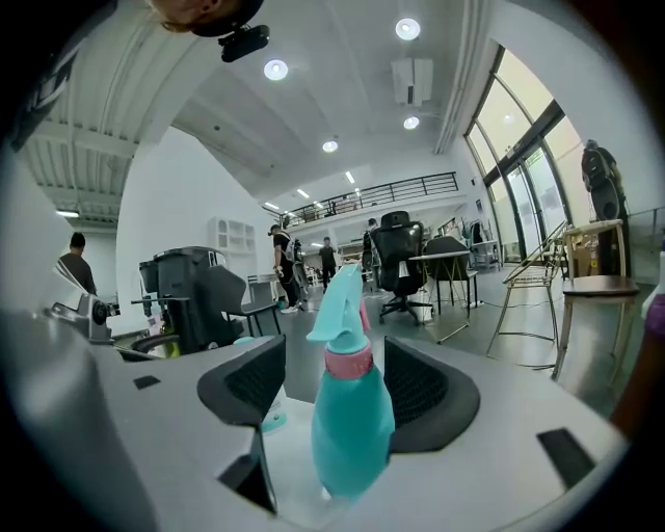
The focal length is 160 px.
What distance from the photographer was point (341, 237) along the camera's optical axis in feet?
21.144

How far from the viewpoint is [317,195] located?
22.459 feet

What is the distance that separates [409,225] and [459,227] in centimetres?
467.9

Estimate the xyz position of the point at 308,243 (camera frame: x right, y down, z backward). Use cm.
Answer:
(-107.9, -83.6, -664.2)

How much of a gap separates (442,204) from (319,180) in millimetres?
4846

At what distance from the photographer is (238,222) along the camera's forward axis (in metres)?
2.875

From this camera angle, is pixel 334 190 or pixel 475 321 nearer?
pixel 475 321

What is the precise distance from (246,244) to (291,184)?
4.658 meters

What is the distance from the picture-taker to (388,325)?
1497mm

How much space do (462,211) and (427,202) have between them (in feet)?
4.533

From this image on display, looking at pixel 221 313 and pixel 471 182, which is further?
pixel 471 182

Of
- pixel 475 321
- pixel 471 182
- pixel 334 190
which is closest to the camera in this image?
pixel 475 321

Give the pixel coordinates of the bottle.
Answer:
(352,420)

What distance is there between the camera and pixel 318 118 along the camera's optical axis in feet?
13.147

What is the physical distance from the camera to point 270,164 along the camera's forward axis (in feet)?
18.715

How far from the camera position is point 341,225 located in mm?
5674

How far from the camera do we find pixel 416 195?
4961 mm

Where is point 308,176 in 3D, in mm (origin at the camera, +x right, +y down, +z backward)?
(-1075, -3724, -6168)
